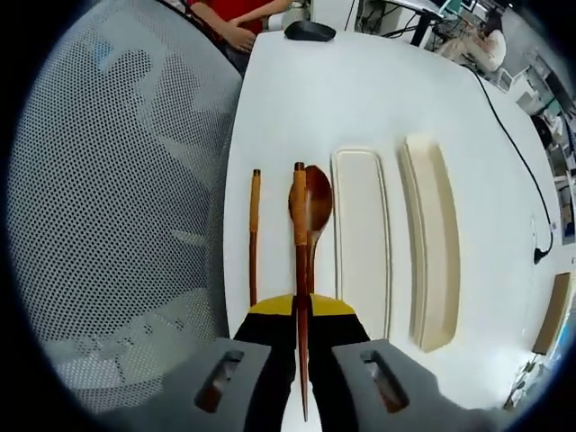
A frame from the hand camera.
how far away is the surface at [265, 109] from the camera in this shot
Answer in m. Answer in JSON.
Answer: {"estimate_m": 0.216}
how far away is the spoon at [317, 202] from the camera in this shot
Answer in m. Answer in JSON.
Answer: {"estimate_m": 0.170}
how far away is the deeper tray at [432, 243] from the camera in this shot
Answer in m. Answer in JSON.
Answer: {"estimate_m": 0.165}
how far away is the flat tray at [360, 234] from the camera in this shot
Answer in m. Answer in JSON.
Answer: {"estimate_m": 0.177}
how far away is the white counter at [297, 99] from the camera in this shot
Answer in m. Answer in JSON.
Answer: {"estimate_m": 0.218}
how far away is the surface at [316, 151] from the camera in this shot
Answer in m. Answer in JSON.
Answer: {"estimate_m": 0.198}
